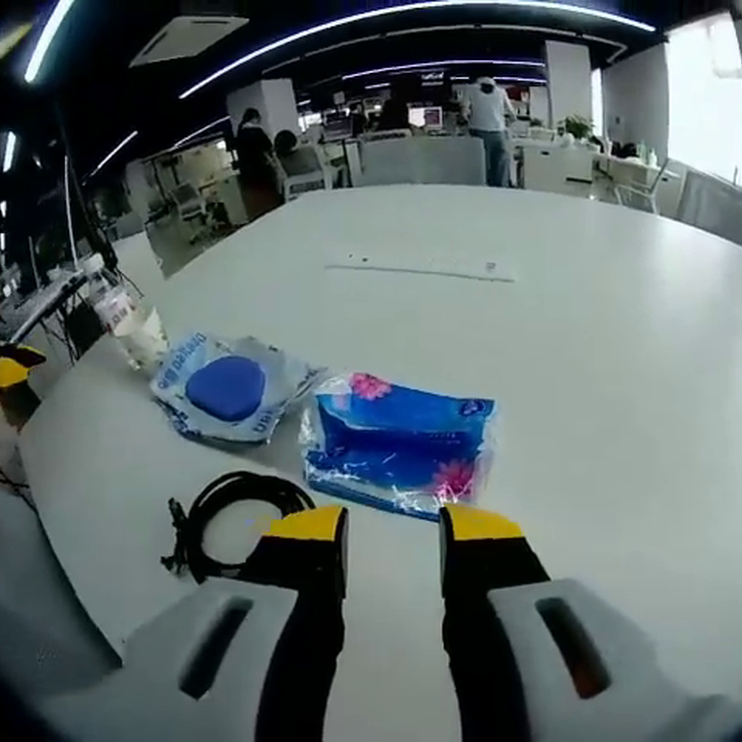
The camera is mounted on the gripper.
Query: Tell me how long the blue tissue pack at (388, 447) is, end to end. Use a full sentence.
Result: The maximum extent of the blue tissue pack at (388, 447) is roughly 140 millimeters.
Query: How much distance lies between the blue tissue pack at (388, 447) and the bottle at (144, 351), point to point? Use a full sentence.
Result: The estimated distance from the bottle at (144, 351) to the blue tissue pack at (388, 447) is 313 millimeters.
